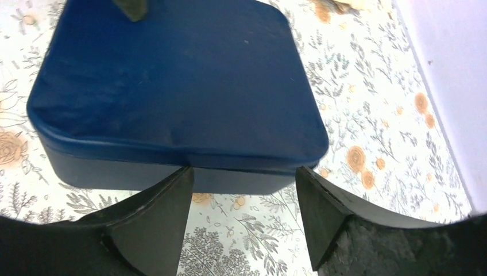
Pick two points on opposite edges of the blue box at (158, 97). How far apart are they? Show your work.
Actual size ≈ 17.5 cm
Edges: (29, 97), (313, 97)
Size in the image = 313 − 29 = 284 px
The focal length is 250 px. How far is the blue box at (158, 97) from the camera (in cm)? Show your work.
Distance from the camera = focal length × actual size ÷ size in the image = 250 × 17.5 ÷ 284 = 15.4 cm
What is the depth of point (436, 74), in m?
0.465
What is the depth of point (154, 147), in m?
0.132
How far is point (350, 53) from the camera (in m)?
0.386
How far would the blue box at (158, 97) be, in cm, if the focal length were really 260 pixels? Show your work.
Distance from the camera = focal length × actual size ÷ size in the image = 260 × 17.5 ÷ 284 = 16.0 cm
